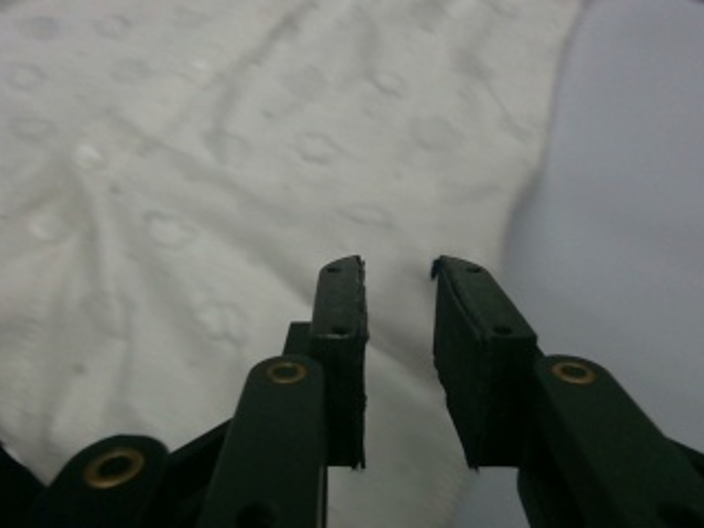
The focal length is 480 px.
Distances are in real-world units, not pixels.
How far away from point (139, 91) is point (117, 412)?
12.3 centimetres

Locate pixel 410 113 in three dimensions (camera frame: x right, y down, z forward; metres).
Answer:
(0.021, -0.055, 0.174)

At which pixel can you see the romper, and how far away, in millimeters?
(166, 166), 167 millimeters

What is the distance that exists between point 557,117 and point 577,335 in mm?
84

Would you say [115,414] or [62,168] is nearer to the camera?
[115,414]

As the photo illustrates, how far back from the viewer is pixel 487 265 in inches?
5.72

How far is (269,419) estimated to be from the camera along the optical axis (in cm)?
5.9

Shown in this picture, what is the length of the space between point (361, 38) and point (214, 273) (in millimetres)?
115

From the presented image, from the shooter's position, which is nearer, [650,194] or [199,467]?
[199,467]

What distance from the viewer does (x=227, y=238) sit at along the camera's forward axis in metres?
0.15

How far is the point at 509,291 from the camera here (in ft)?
0.46

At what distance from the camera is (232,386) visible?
0.13m

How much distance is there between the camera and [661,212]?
152 mm

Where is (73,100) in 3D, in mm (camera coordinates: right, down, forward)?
(-107, -63, 185)

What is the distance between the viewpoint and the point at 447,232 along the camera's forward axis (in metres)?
0.15

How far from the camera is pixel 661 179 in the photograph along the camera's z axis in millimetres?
158

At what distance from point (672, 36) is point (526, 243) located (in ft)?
0.40
